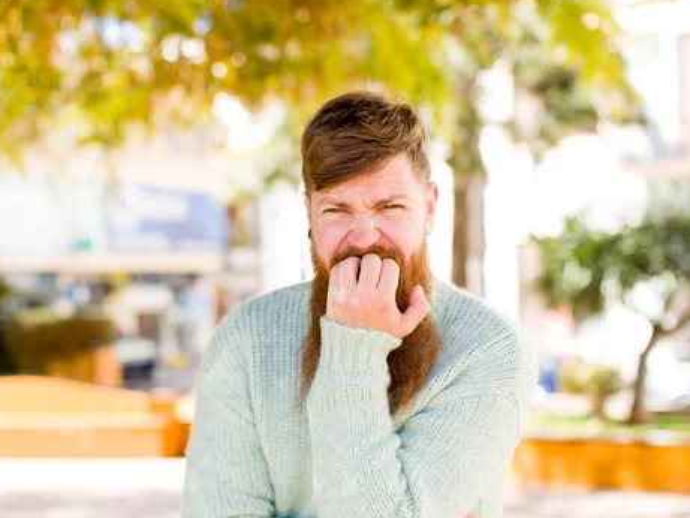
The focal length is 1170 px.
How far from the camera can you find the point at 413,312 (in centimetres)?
187

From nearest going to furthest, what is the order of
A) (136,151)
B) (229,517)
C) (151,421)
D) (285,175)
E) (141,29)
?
(229,517) → (141,29) → (151,421) → (285,175) → (136,151)

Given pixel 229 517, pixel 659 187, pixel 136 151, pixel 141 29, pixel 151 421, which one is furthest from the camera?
pixel 136 151

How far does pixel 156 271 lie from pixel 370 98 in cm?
3215

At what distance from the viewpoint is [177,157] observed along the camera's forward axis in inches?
1334

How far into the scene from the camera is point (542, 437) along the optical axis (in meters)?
8.69

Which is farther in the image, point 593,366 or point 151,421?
point 593,366

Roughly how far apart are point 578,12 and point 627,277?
10910mm

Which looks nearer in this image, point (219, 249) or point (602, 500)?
point (602, 500)

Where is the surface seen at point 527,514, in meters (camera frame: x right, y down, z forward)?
(1.19, 1.66, 7.68)

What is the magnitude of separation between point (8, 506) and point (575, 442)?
13.2 feet

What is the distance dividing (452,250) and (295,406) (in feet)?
45.7

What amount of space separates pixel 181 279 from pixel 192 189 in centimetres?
268

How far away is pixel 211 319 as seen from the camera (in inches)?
1413

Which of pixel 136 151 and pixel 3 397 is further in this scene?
pixel 136 151

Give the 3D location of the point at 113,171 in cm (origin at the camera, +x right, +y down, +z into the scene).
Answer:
(-153, -58, 772)

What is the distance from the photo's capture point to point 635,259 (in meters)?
16.6

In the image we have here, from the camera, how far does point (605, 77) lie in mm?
6665

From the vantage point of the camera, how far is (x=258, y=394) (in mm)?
2044

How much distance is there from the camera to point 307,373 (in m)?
2.02

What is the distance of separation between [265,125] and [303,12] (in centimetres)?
1419

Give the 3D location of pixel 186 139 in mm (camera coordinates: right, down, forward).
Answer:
(-4548, -3411, 33556)

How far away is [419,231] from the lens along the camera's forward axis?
6.51 ft
